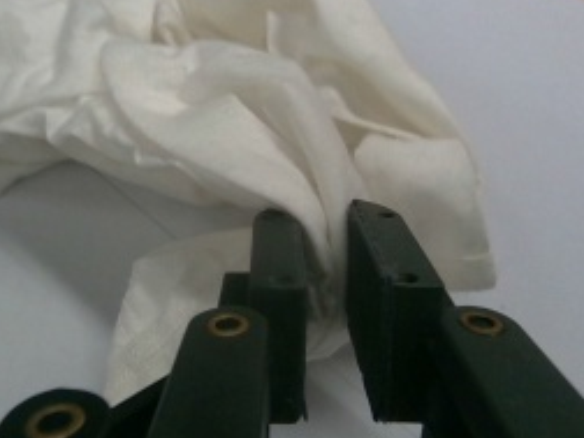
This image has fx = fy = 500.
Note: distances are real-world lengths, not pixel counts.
What is the direct line distance between pixel (x=112, y=10) and pixel (x=68, y=96)? Answer in a sentence.
Measured in 3D, the distance from pixel (x=112, y=10) to pixel (x=68, y=96) is 5.2 cm.
Could you work out the distance between pixel (x=374, y=290) and pixel (x=35, y=219)? Answer in a sentence.
A straight line from pixel (x=374, y=290) to pixel (x=35, y=219) would be 16.0 cm long.
i need the depth for pixel (x=309, y=154)
Answer in a sentence.
From the viewpoint of this photo, pixel (x=309, y=154) is 11.8 cm away.
I need to know if pixel (x=112, y=10) is closer than 10 cm to the camera. (Y/N)
N
Estimate the camera's range to pixel (x=5, y=135). Answer in a sentence.
Pixel (x=5, y=135) appears at a camera distance of 15.8 cm.
